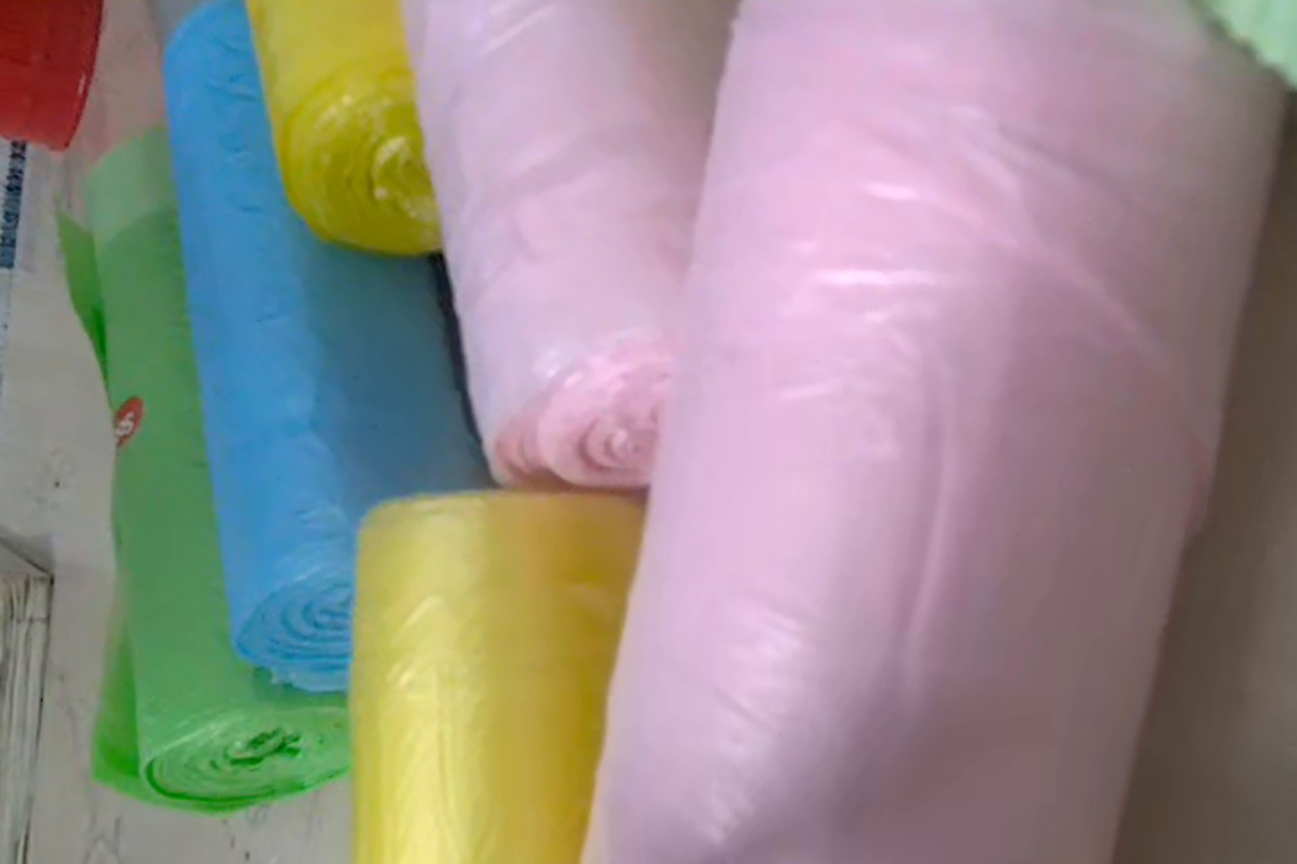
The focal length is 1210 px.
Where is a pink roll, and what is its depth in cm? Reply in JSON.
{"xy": [991, 145], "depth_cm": 9.2}
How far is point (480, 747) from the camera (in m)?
0.15
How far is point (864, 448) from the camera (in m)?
0.10
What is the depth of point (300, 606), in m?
0.20
